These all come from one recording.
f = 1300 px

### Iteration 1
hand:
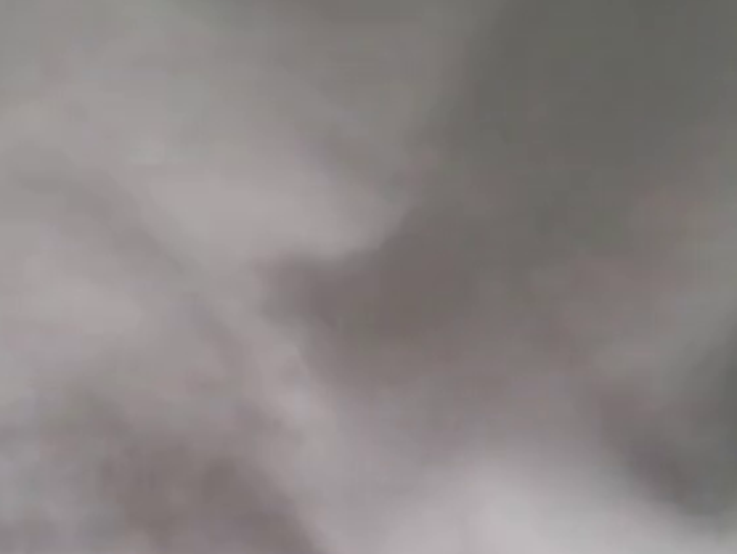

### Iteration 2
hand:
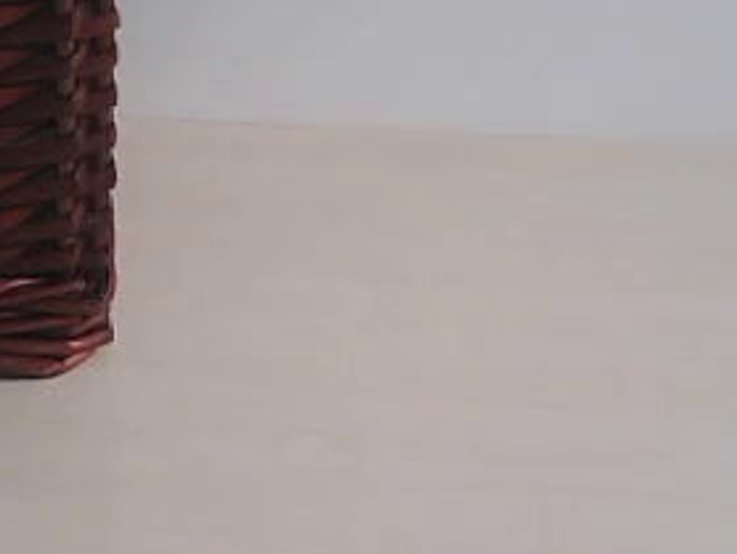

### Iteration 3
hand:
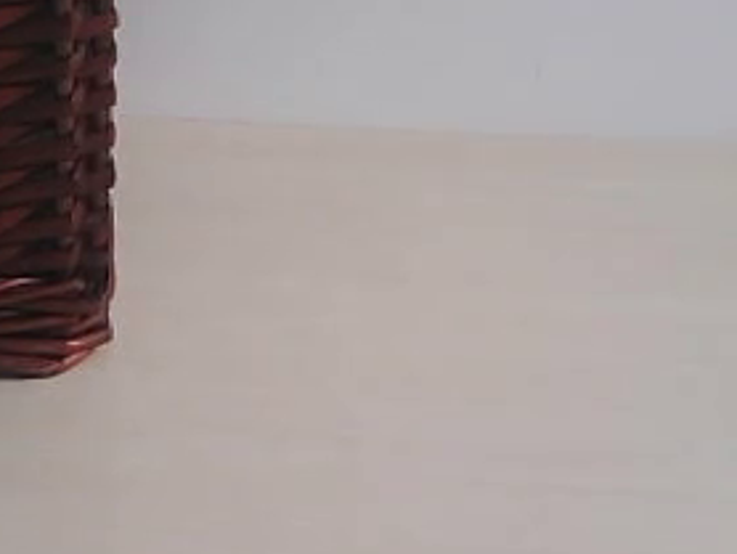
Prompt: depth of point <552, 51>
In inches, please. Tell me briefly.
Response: It's roughly 26.4 inches from the lens.

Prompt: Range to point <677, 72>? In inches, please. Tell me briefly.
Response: I'd say 26.7 inches.

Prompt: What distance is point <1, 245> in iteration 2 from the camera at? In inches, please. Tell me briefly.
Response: It's about 17.6 inches away.

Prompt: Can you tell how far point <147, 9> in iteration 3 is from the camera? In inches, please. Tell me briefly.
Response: That's 25.6 inches.

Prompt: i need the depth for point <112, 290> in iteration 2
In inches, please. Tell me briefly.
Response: About 18.8 inches from the camera.

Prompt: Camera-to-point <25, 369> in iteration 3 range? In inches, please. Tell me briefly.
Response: Estimated at 18.3 inches.

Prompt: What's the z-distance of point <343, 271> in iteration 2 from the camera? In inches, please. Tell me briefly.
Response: It's about 21.9 inches away.

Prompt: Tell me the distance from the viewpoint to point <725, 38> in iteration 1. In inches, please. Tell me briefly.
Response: Around 5.2 inches.

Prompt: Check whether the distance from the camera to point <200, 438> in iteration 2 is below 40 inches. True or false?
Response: true

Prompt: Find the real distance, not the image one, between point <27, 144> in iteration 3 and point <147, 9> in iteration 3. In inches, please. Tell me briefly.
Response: About 9.4 inches apart.

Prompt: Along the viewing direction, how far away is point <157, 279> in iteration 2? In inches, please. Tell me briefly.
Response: Roughly 21.1 inches.

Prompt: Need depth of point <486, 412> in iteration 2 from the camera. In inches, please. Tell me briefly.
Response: Close to 18.8 inches.

